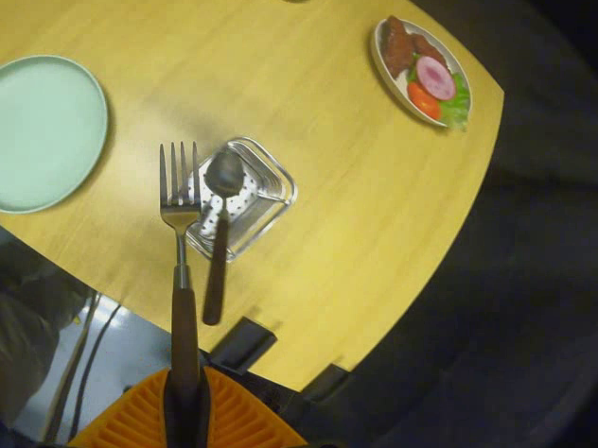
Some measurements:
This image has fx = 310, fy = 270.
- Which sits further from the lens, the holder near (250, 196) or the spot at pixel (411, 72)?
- the spot at pixel (411, 72)
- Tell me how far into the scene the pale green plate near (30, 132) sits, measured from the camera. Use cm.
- 23.8 centimeters
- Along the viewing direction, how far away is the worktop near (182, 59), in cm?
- 29.9 centimeters
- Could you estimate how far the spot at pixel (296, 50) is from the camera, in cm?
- 34.7 centimeters
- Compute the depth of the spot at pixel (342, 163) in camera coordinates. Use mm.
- 379 millimeters
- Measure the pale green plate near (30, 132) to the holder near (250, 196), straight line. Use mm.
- 271 millimeters
